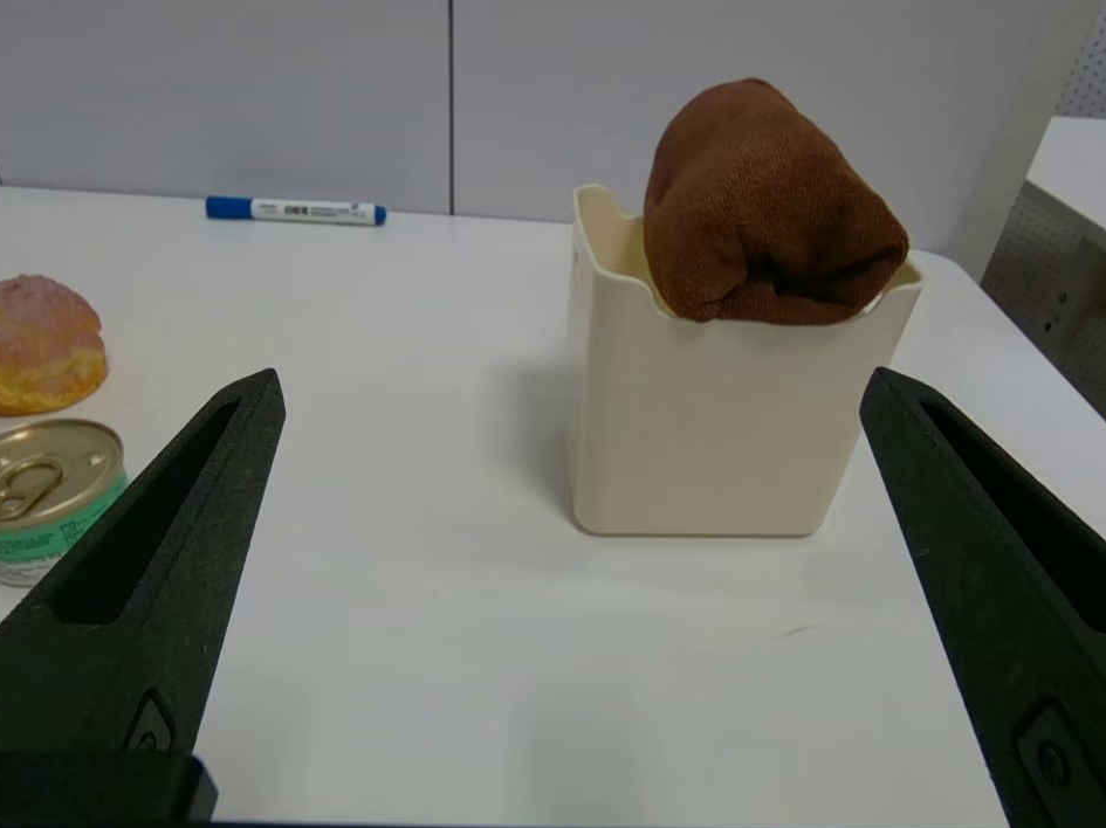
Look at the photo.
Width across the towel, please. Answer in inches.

Maybe 2.8 inches.

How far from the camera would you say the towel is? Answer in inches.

Depth: 9.5 inches.

